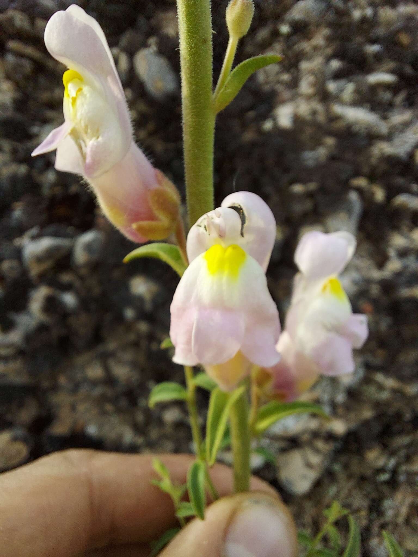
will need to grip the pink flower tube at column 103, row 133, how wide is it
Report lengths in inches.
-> 0.5 inches
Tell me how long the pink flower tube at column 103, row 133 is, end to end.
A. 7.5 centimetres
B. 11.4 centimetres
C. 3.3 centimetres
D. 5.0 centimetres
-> C
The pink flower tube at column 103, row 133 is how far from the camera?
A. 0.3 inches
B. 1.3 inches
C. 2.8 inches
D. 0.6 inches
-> C
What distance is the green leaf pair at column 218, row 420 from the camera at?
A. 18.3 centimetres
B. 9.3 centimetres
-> B
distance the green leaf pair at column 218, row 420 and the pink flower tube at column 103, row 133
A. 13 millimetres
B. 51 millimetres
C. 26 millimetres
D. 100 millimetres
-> B
